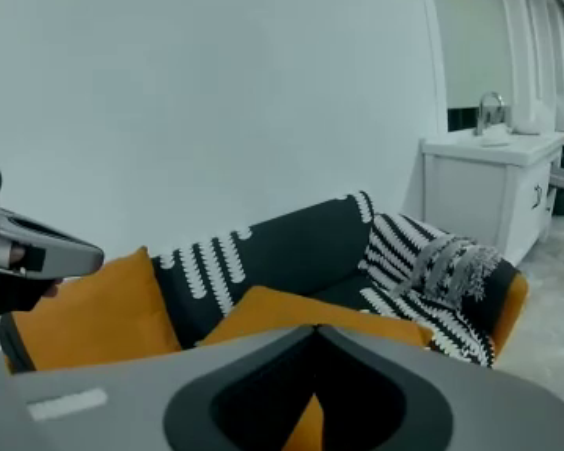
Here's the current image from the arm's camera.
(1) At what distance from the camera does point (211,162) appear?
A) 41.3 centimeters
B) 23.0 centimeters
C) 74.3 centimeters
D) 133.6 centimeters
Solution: C
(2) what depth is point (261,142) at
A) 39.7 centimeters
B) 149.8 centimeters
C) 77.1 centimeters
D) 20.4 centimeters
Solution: C
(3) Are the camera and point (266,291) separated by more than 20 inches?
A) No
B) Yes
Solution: B
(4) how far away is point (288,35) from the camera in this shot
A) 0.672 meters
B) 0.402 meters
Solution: A
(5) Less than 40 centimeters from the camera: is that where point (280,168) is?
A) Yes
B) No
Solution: B
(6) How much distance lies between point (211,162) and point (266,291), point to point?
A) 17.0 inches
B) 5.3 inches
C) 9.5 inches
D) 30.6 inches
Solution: A
